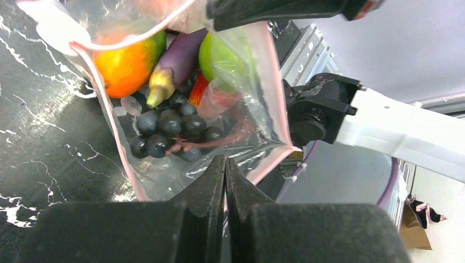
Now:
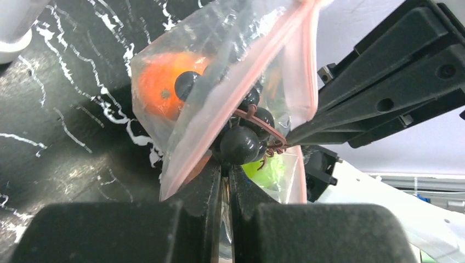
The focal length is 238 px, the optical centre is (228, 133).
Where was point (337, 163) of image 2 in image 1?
[359, 91]
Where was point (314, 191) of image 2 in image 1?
[331, 126]
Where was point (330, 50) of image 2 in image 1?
out of view
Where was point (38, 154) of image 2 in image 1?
[8, 140]
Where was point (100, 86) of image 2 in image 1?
[58, 65]
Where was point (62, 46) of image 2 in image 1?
[4, 32]
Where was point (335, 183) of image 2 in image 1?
[354, 113]
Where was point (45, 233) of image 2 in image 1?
on the gripper
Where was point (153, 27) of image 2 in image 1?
out of view
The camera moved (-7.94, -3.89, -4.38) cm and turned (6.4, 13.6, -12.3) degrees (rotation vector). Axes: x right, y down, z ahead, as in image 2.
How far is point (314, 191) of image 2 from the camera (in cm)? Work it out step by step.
In image 1: (331, 126)
Lens distortion: small
Without the rotation = (331, 126) rotated by (-6.4, -13.6, 12.3) degrees = (266, 167)
Parallax in x = 266 - 314 = -48 px
Pixels from centre = 266 - 228 = 38 px
Depth = (focal length * move right - pixels from centre * move ahead) / parallax = (238 * (-7.94) - 38 * (-4.38)) / (-48) = (-1889.72 - (-166.44)) / (-48) = -1723.28 / (-48) = 35.9 cm
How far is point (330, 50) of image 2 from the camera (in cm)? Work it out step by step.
In image 1: out of view, so can't triangulate
Depth: about 53.9 cm
